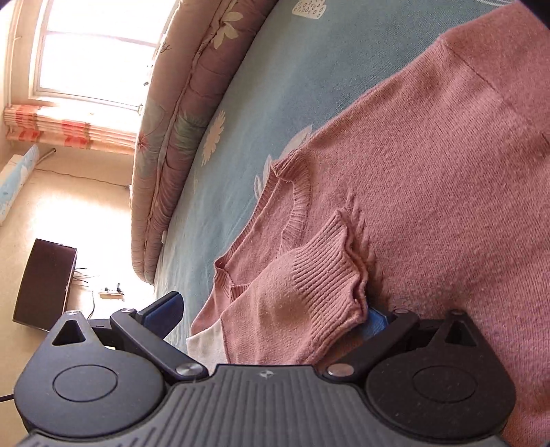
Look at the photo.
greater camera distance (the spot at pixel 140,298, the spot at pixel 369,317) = spot at pixel 140,298
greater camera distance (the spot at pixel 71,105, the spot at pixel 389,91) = spot at pixel 71,105
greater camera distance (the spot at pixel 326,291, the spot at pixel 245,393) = spot at pixel 326,291
